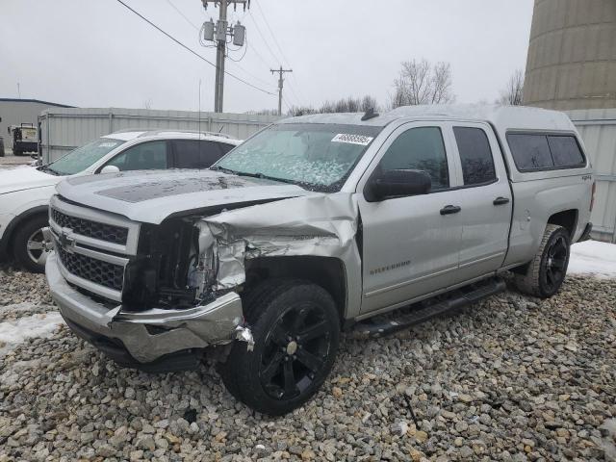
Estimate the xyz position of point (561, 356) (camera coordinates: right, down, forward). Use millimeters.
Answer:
(2112, 1046, 4141)

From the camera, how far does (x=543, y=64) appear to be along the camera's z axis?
24453 mm

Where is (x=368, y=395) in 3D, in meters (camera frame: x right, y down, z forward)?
(0.42, 1.13, 3.44)

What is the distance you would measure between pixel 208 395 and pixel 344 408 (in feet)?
2.96

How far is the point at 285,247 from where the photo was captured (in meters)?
2.87

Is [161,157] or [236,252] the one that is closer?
[236,252]

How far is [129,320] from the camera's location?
8.24 feet

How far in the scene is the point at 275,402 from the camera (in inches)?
118

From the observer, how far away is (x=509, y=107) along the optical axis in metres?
5.00

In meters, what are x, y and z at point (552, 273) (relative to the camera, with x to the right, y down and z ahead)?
(2.76, 0.48, 5.60)

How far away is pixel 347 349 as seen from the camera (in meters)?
4.04

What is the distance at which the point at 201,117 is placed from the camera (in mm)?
14320

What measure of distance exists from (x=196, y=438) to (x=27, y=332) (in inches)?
79.7

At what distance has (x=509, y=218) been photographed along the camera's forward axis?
4.61 m

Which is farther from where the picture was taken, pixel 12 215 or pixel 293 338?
pixel 12 215

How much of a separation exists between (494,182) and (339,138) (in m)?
1.57

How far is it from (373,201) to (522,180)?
6.95ft

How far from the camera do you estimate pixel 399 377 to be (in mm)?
3686

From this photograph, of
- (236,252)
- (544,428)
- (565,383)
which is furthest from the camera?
(565,383)

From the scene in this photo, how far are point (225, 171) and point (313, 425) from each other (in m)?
2.08

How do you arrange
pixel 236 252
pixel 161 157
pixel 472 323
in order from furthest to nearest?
pixel 161 157, pixel 472 323, pixel 236 252

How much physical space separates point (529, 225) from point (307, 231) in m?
2.94

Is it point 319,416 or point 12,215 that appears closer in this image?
point 319,416
